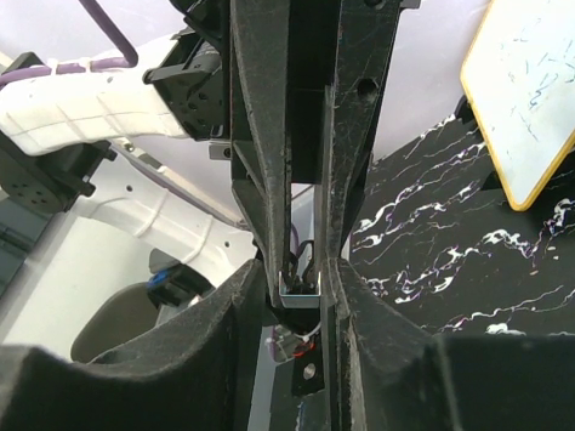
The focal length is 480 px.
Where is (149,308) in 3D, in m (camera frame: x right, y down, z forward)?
(-0.336, 0.229, 1.193)

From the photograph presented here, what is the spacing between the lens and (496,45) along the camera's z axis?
1.835 feet

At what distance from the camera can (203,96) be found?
0.310m

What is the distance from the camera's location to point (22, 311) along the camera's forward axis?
2.296 m

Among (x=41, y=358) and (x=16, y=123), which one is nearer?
(x=41, y=358)

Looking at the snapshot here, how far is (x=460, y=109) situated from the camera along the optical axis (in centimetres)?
63.3

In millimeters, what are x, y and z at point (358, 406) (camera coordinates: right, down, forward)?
(11, 29, 72)

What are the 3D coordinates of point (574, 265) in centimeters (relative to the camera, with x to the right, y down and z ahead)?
(25.6, 4.4, 40.7)

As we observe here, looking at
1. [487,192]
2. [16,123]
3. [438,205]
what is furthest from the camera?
[438,205]

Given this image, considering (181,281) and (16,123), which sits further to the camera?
(181,281)

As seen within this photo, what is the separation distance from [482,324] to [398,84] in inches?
15.92

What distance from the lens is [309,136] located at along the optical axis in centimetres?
18.2

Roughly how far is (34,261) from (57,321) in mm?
311

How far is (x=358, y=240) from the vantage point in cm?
67.8

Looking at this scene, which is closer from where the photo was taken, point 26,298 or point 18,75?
point 18,75

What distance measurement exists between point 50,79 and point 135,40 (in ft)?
1.188

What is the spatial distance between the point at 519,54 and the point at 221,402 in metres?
0.534

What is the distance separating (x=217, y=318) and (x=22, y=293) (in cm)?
256.9

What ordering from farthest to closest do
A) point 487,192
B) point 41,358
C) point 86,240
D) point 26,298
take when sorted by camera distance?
point 86,240 → point 26,298 → point 487,192 → point 41,358

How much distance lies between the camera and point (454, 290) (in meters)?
0.496

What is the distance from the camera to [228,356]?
8.9 centimetres

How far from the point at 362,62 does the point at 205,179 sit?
757 mm

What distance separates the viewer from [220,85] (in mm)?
296
